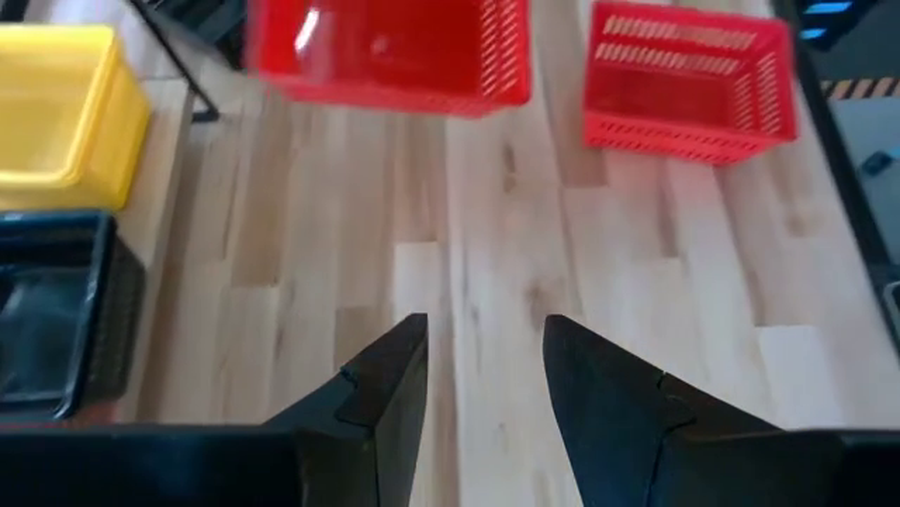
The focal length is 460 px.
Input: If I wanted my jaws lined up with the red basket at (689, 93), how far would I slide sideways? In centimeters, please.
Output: 19.9 right
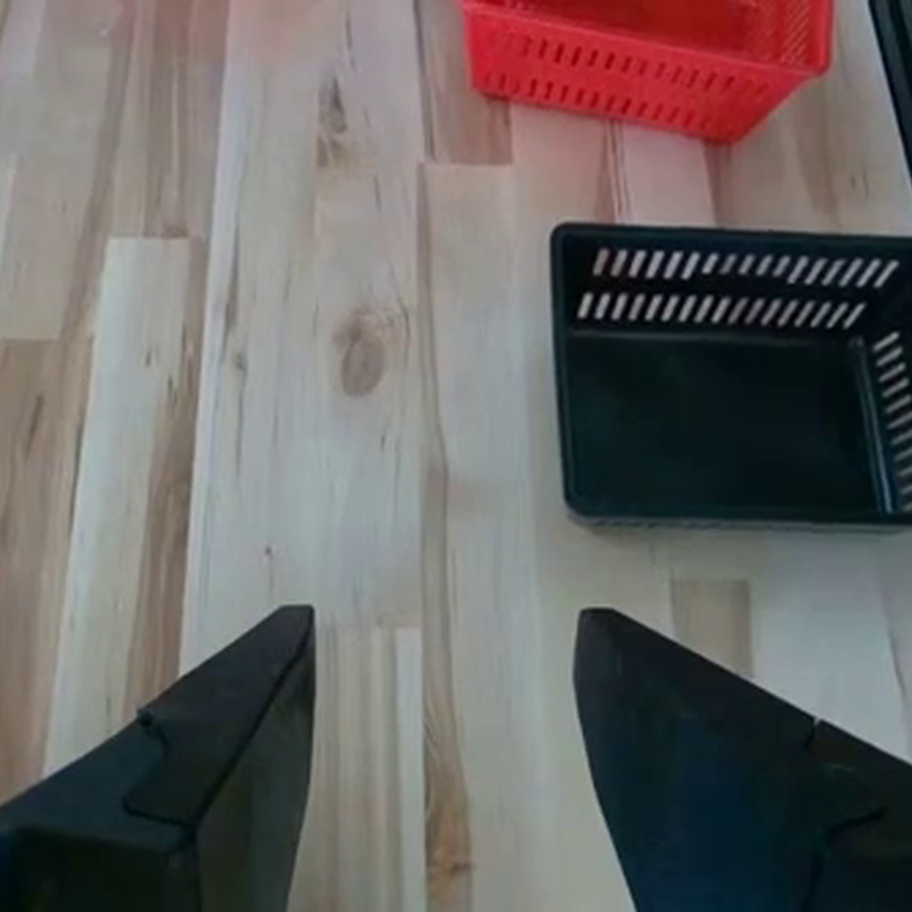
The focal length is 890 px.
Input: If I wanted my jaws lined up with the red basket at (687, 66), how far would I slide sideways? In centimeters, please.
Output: 11.4 right
